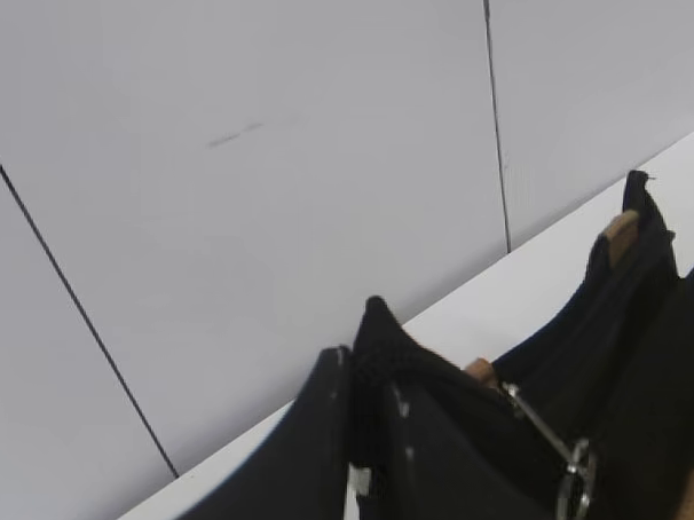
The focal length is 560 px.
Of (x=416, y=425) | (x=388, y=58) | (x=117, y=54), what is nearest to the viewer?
(x=416, y=425)

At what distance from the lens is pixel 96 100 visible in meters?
0.374

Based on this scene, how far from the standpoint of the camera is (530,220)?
668 millimetres

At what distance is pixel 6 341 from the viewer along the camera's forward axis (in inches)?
15.15

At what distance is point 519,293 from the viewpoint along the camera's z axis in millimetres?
550

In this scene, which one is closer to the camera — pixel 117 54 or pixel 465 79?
pixel 117 54

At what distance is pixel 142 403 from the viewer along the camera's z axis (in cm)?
46.1

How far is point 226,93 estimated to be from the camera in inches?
16.45

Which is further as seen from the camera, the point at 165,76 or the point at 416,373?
the point at 165,76

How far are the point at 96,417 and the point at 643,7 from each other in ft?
2.302

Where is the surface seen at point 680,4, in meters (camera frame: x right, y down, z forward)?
(0.407, -0.312, 0.680)

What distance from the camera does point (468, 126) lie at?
1.842 feet

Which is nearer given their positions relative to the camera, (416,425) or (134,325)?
(416,425)

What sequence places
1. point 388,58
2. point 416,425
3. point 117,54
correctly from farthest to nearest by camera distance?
point 388,58 > point 117,54 > point 416,425

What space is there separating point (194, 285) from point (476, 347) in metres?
0.249

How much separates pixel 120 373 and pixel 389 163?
0.952ft

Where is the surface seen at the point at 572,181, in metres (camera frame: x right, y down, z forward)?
(0.275, -0.096, 0.688)

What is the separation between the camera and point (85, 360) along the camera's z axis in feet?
1.381

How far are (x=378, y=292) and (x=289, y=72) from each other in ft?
0.772

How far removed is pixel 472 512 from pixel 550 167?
64.4cm

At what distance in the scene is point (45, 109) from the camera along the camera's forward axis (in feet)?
1.183

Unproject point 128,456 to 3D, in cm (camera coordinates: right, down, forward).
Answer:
(-17.5, 15.8, 46.4)

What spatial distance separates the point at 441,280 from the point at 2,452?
42.0 cm
